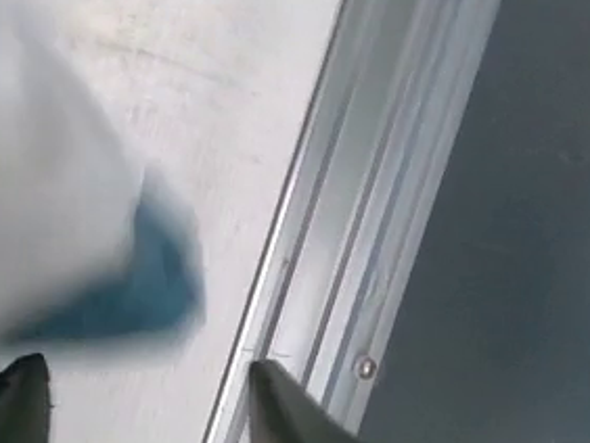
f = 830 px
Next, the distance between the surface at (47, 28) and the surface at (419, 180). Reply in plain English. It comes to 20 centimetres.
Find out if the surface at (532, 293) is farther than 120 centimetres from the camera no
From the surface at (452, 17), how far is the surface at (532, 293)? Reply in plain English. Best guess: 17 centimetres.
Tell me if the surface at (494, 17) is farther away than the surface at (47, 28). yes
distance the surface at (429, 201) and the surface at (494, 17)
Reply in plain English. Looks like 9 centimetres.
